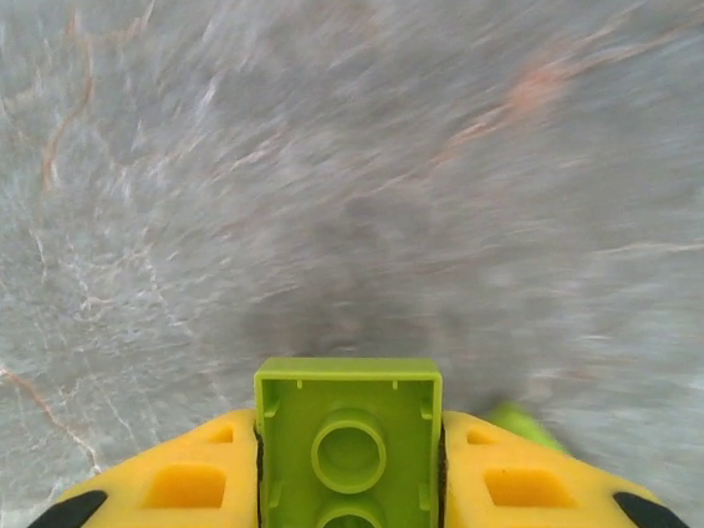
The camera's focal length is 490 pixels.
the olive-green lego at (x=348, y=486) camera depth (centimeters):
7.8
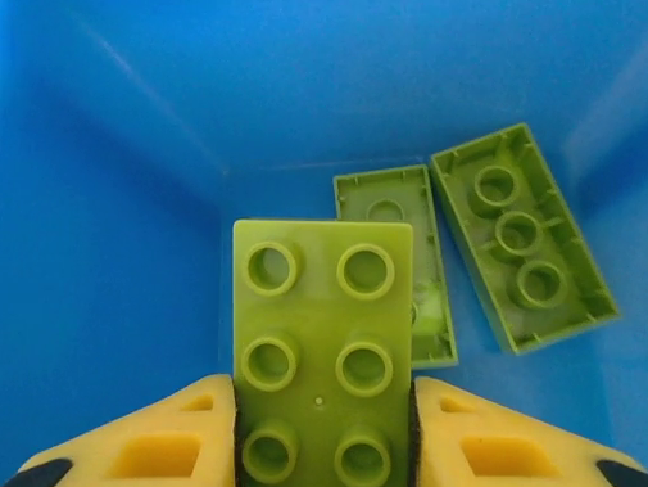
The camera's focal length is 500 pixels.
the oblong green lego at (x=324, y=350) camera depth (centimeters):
8.4
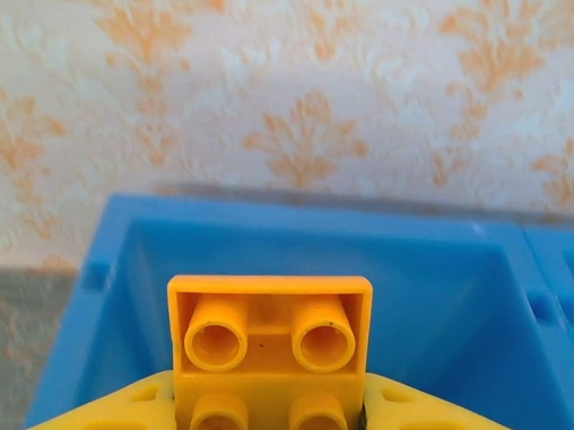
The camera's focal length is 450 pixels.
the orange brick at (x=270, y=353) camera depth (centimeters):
7.0
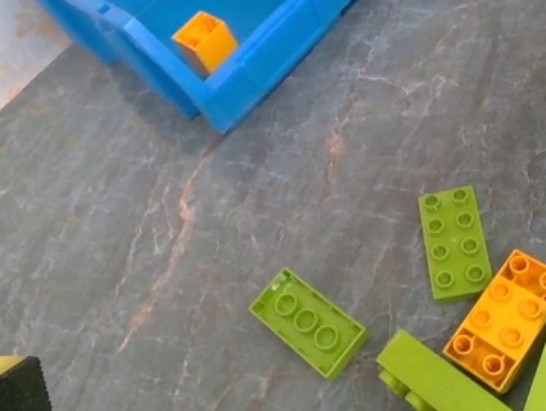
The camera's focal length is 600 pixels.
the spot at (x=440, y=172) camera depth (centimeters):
35.3
